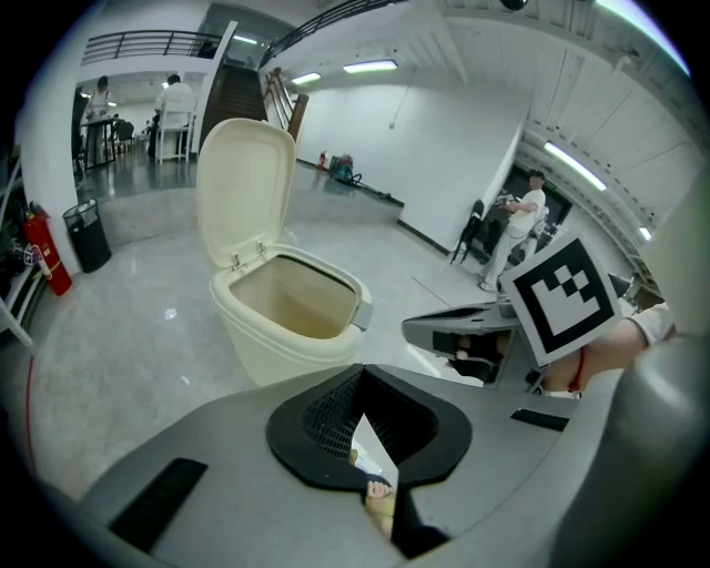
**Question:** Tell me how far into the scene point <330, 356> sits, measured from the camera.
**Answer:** Approx. 22 centimetres.

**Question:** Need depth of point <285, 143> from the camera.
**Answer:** Approx. 22 centimetres.

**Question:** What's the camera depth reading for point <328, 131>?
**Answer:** Approx. 308 centimetres.

